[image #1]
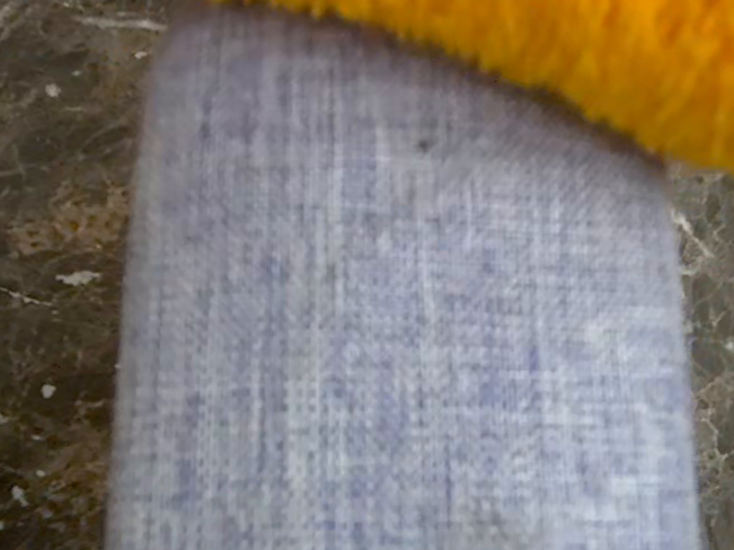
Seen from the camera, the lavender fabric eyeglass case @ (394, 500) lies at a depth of 0.066m.
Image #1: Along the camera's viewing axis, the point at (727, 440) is 0.233m out.
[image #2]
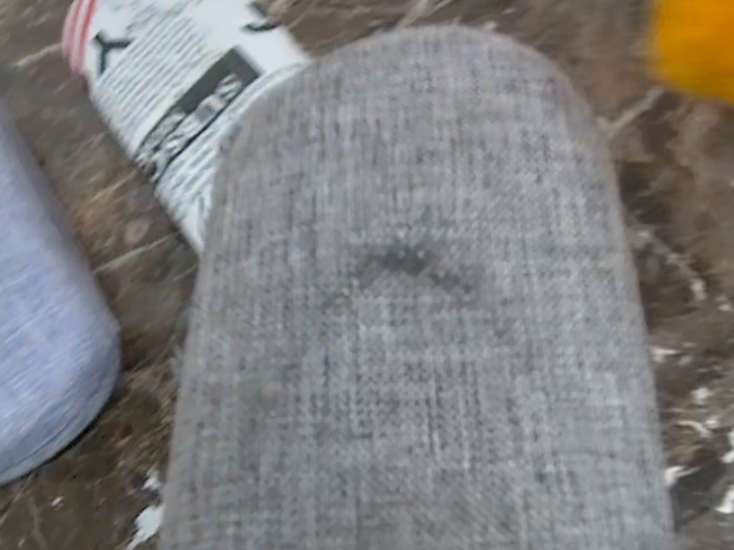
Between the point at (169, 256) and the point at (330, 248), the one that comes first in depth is the point at (330, 248).
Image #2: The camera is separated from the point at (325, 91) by 0.110m.
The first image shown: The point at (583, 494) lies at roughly 0.069m from the camera.
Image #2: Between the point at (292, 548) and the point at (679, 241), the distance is 0.180m.
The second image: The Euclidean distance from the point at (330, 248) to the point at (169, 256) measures 0.170m.
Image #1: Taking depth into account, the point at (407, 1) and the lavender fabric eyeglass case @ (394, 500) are 0.043m apart.
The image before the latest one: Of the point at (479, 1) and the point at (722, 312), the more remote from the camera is the point at (722, 312).
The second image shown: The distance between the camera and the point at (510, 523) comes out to 0.076m.
